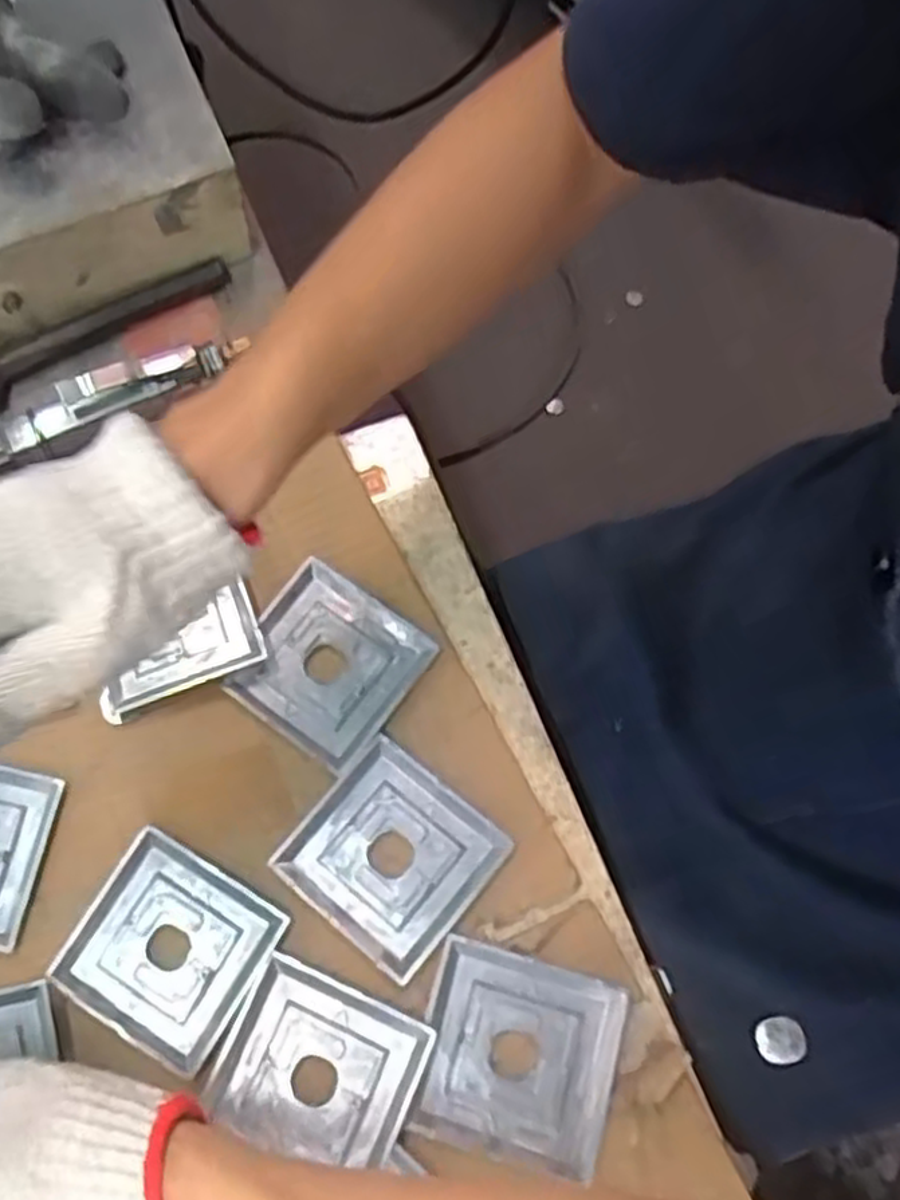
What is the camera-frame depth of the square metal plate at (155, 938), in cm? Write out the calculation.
Edges: (226, 872), (119, 1037)
Physical size across the view: about 9.9 cm
Size in pixels = sqrt((226 - 119)^2 + (1037 - 872)^2) = 197 px
Focal length: about 920 px
Distance from the camera = focal length * physical size / size in pixels = 920 * 9.9 / 197 = 46.2 cm
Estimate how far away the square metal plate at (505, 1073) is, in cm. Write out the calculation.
Edges: (542, 961), (494, 1158)
Physical size across the view: about 9.7 cm
Size in pixels = sqrt((542 - 494)^2 + (1158 - 961)^2) = 203 px
Distance from the camera = focal length * physical size / size in pixels = 920 * 9.7 / 203 = 44.0 cm
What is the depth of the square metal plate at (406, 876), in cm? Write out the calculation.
Edges: (322, 797), (460, 918)
Physical size across the view: about 9.3 cm
Size in pixels = sqrt((460 - 322)^2 + (918 - 797)^2) = 184 px
Distance from the camera = focal length * physical size / size in pixels = 920 * 9.3 / 184 = 46.5 cm
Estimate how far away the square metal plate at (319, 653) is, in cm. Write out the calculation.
Edges: (379, 598), (279, 732)
Physical size across the view: about 9.1 cm
Size in pixels = sqrt((379 - 279)^2 + (732 - 598)^2) = 167 px
Distance from the camera = focal length * physical size / size in pixels = 920 * 9.1 / 167 = 50.1 cm
